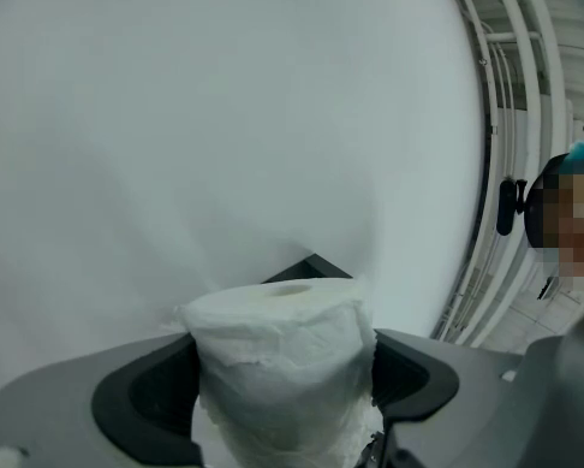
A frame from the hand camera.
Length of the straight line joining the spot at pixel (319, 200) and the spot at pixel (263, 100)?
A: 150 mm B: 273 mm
A
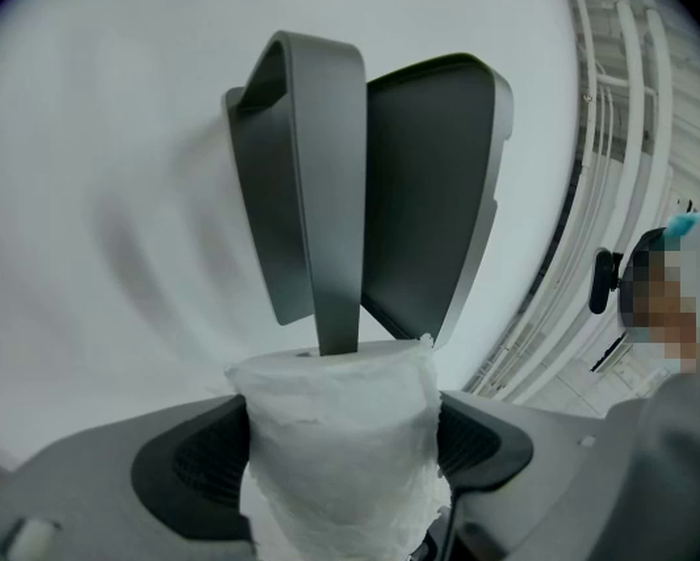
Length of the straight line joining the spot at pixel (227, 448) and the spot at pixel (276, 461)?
23 mm
